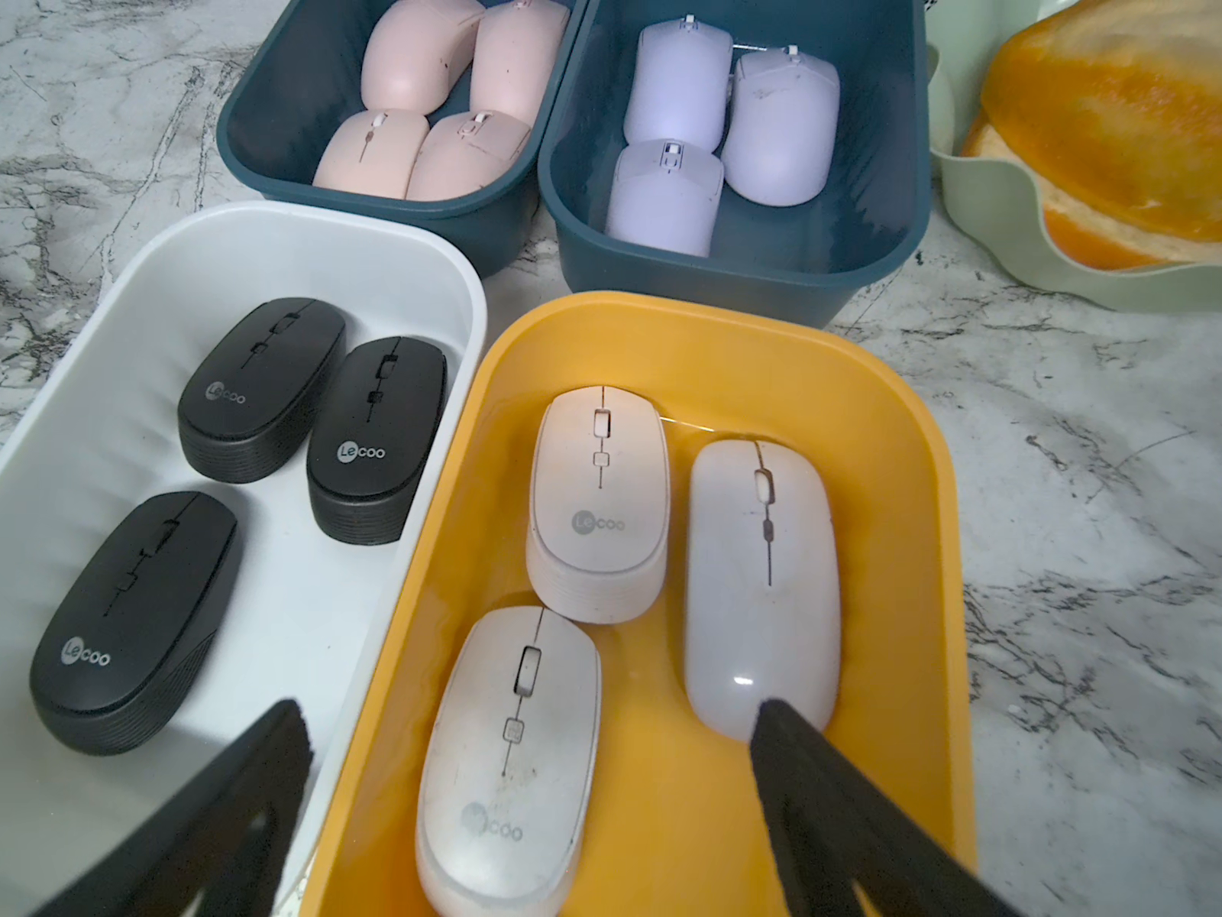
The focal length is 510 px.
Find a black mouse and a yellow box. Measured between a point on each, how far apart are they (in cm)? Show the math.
Black mouse: pixel (137, 619), depth ≈ 20.0 cm
Yellow box: pixel (728, 371), depth ≈ 21.4 cm
Difference in the image plane ≈ 25.3 cm
Depth difference = 21.4 - 20.0 = 1.4 cm
Straight-line distance = √(difference in the image plane² + depth difference²) = √(25.3² + 1.4²) = 25.3 cm
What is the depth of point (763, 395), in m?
0.217
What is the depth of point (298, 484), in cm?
25.3
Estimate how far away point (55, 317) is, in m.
0.308
